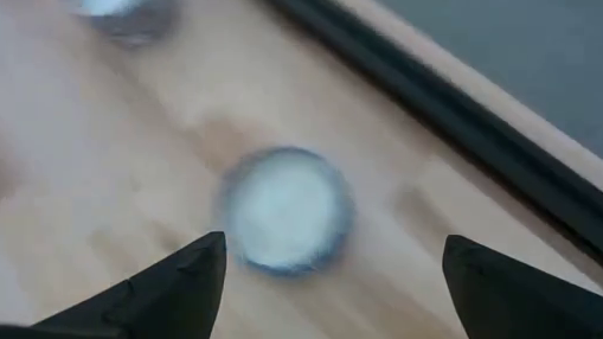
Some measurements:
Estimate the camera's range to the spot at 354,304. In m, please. Estimated at 0.191 m.
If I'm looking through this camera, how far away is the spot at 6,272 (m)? 0.227 m.
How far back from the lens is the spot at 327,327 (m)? Approximately 0.190 m.
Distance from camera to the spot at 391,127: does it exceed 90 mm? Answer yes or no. yes
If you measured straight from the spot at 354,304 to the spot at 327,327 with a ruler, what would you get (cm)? That's roughly 1.8 cm.
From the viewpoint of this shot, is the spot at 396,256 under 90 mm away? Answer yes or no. no
